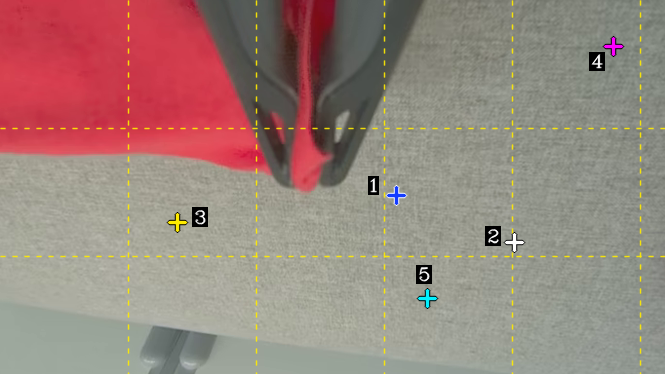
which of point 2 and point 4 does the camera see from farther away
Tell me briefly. Point 2.
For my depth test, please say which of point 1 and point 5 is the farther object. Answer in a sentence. Point 5 is further.
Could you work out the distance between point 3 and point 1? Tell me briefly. About 104 millimetres, straight-line.
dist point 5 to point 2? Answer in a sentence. It's about 55 millimetres.
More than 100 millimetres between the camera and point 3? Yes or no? yes
